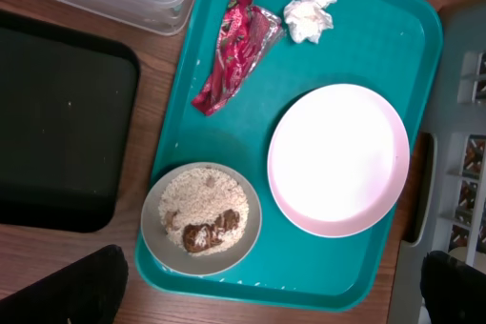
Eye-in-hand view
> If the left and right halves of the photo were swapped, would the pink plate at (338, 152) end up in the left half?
yes
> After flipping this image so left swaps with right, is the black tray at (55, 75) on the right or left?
right
